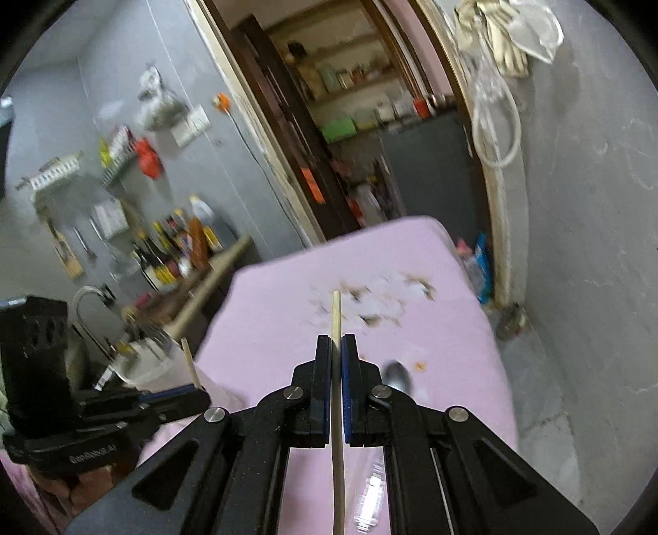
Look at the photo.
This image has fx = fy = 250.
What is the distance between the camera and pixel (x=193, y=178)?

about 834 millimetres

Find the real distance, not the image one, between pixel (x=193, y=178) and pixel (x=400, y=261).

about 861 millimetres

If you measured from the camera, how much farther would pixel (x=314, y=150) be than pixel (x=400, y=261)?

about 1058 millimetres

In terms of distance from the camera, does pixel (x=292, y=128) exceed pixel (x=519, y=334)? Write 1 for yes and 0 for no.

1

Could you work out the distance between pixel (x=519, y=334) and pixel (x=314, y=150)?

about 1539 millimetres

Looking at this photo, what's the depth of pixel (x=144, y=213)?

about 951 millimetres

